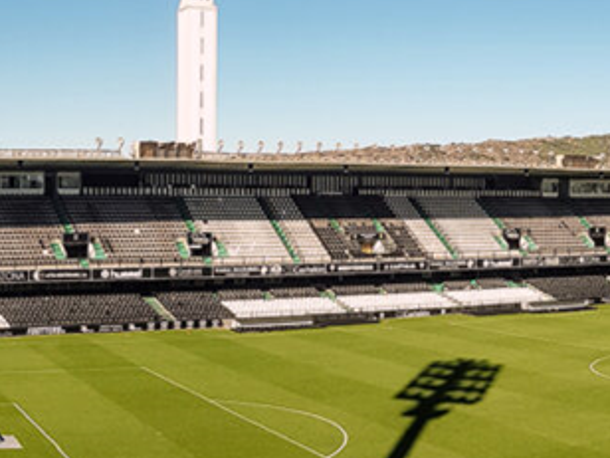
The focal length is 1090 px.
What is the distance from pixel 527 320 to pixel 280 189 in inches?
665

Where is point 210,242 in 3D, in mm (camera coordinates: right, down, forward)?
(-4256, 639, 54580)

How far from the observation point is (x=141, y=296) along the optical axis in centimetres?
5166

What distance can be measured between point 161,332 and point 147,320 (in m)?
1.26

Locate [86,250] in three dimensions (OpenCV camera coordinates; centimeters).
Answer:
(-947, 94, 5270)

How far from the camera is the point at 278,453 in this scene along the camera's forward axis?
2576 centimetres

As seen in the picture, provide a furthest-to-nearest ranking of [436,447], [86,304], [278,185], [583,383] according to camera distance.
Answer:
[278,185] → [86,304] → [583,383] → [436,447]

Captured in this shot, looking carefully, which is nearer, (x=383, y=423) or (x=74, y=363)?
(x=383, y=423)

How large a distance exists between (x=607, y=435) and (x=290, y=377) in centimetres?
1231

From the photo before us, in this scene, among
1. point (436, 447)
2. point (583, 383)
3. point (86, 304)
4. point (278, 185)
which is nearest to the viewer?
point (436, 447)

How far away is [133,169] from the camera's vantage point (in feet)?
186

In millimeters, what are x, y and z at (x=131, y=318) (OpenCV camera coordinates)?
(-7012, 3730, 49159)

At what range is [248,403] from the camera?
3175 centimetres

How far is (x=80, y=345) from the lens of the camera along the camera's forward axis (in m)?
43.8

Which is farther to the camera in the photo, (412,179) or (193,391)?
(412,179)

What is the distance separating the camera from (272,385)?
34.4 metres

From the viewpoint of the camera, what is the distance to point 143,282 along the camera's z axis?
5222 cm

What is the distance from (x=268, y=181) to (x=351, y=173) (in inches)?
193

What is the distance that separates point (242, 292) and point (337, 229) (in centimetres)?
764

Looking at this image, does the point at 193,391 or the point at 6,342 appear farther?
the point at 6,342

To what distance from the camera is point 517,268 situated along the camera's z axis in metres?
58.6

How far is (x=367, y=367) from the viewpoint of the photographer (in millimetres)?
36965

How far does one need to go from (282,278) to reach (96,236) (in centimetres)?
851
